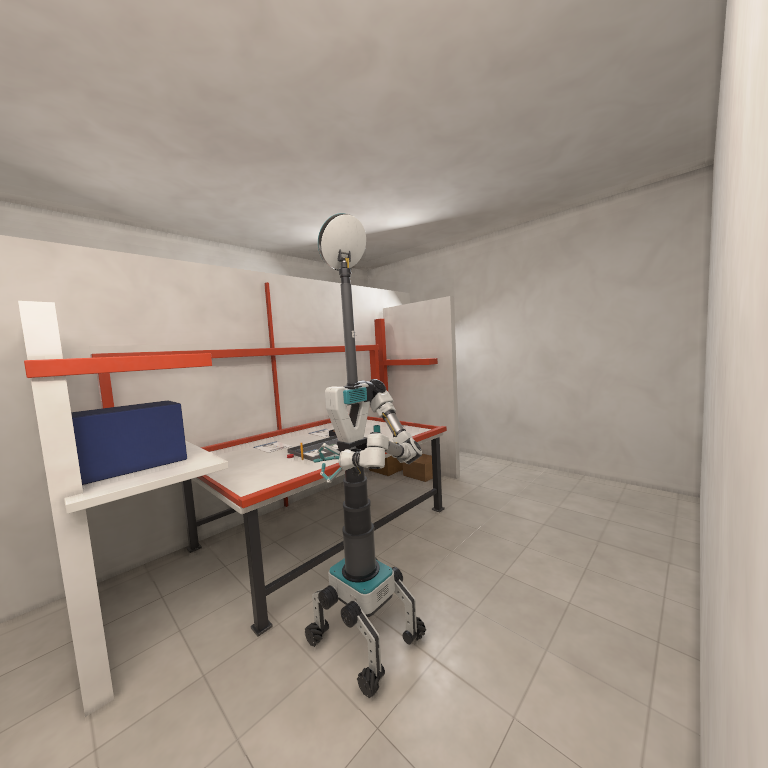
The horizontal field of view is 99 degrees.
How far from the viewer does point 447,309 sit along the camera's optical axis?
12.027 ft

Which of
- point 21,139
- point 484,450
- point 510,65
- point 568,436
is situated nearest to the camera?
point 510,65

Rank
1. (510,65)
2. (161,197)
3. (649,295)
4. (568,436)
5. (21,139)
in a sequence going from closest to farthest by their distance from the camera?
(510,65) < (21,139) < (161,197) < (649,295) < (568,436)

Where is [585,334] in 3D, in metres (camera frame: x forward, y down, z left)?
(3.574, -0.540, -2.200)

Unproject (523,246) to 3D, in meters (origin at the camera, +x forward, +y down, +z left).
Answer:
(3.918, -1.646, -1.670)

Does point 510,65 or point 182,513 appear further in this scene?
point 182,513

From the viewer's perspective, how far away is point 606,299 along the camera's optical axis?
134.24 inches

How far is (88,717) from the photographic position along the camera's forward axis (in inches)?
56.65

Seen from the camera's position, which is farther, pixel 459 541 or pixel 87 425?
pixel 459 541

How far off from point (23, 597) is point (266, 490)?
183.6 cm

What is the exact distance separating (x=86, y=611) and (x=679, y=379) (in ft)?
14.863

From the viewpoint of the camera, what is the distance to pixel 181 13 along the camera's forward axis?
1352 mm

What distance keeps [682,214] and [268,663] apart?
458.4cm

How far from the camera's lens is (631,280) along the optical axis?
325.1 cm

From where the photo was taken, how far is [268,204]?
3.073 m

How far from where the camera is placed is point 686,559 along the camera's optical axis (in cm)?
224.0

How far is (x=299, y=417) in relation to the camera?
3480 millimetres

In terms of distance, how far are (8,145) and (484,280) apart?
170.16 inches

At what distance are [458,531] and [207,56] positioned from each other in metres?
3.357

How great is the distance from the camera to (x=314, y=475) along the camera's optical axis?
6.546ft

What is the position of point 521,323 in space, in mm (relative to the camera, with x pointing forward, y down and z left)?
(4032, -745, -1693)

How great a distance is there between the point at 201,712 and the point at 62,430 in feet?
4.459

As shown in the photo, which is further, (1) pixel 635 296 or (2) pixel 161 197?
(1) pixel 635 296
